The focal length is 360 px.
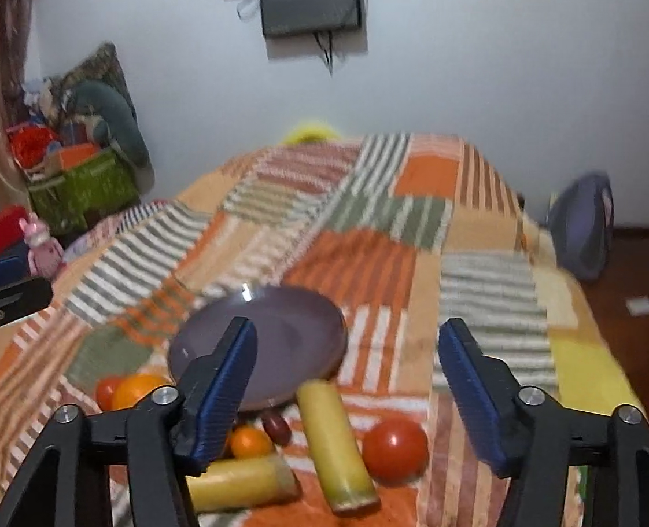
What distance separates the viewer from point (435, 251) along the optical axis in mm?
530

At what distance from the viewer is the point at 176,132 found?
1524 mm

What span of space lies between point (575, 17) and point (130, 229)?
168.1cm

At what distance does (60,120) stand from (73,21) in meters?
0.588

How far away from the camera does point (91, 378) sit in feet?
1.070

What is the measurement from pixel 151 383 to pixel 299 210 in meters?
0.432

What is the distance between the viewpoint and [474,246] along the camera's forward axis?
52.7cm

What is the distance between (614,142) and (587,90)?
29.2 cm

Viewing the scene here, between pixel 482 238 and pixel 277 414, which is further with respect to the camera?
pixel 482 238

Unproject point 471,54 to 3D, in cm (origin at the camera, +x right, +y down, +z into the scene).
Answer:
(56.6, -80.9, 113.1)

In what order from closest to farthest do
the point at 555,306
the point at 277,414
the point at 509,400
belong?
1. the point at 509,400
2. the point at 277,414
3. the point at 555,306

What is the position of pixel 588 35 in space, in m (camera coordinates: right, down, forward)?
(1.085, -0.927, 0.943)

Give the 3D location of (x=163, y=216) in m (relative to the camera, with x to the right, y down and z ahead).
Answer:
(-0.287, -0.079, 0.589)

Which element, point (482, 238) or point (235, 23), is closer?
point (482, 238)

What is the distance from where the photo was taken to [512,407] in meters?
0.070

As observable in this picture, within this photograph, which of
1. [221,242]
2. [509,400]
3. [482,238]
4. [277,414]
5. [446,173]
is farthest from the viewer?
[446,173]

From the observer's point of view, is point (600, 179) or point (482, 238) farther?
point (600, 179)

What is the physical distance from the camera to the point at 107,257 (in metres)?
0.497

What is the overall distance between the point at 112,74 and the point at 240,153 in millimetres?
798

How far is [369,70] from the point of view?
1252 millimetres

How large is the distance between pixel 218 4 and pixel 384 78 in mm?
786

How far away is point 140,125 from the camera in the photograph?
5.011 feet

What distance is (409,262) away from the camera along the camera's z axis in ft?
1.521
